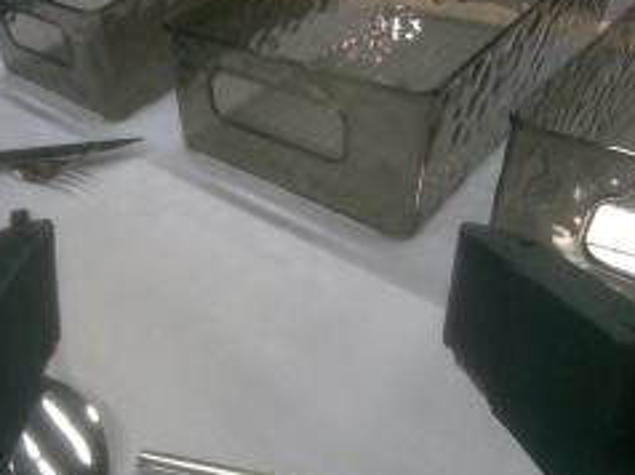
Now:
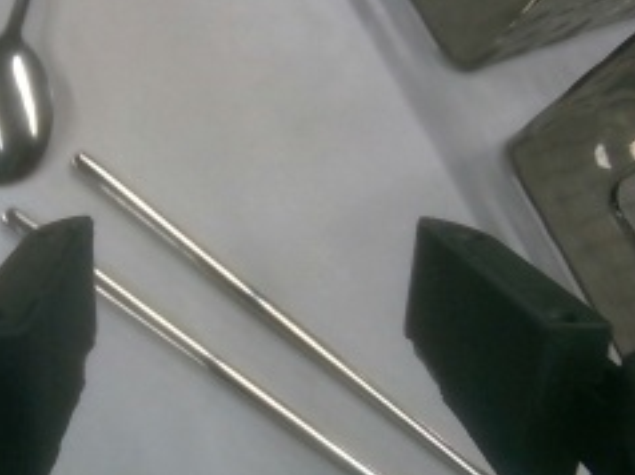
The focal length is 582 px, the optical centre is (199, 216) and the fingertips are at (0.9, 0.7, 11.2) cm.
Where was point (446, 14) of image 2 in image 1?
[368, 207]
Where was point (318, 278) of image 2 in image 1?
[417, 456]
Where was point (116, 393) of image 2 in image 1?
out of view
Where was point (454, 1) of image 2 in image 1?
[368, 195]
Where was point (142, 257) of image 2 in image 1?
out of view
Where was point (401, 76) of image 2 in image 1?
[365, 263]
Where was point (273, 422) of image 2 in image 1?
out of view
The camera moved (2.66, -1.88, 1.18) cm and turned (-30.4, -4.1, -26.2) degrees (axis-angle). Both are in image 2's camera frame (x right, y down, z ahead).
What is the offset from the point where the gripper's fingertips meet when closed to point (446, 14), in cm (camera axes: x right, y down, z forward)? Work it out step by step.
Same point in image 1: (368, 207)
Lens distortion: small
With the camera's turn undone = (368, 207) rotated by (30.4, 4.1, 26.2) degrees = (500, -23)
Shift in x = 500 - 446 = 54 px
Pixels from centre = 500 - 199 = 301 px
Depth = (focal length · move right - pixels from centre · move ahead) / shift = (582 · 2.66 - 301 · 1.18) / 54 = (1548.12 - 355.18) / 54 = 1192.94 / 54 = 22.1 cm
Right of the camera = (x - centre x) · depth / focal length = (446 - 199) · 22.1 / 582 = 9.4 cm
Down from the camera = (y - centre y) · depth / focal length = (14 - 216) · 22.1 / 582 = -7.7 cm
From the fingertips = (right, down, depth) - fingertips = (9.4, -7.7, 22.1) - (0.9, 0.7, 11.2) = (8.5, -8.4, 10.9) cm
Would the fingertips close on that exact spot? no
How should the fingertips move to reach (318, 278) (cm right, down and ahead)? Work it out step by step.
Same point in image 1: (417, 456)
Lens distortion: small
With the camera's turn undone = (417, 456) rotated by (30.4, 4.1, 26.2) degrees = (387, 220)
Shift in x = 387 - 318 = 69 px
Pixels from centre = 387 - 199 = 188 px
Depth = (focal length · move right - pixels from centre · move ahead) / shift = (582 · 2.66 - 188 · 1.18) / 69 = (1548.12 - 221.84) / 69 = 1326.28 / 69 = 19.2 cm
Right of the camera = (x - centre x) · depth / focal length = (318 - 199) · 19.2 / 582 = 3.9 cm
Down from the camera = (y - centre y) · depth / focal length = (278 - 216) · 19.2 / 582 = 2.0 cm
From the fingertips = (right, down, depth) - fingertips = (3.9, 2.0, 19.2) - (0.9, 0.7, 11.2) = (3.0, 1.3, 8.0) cm
Would the fingertips close on that exact spot? no
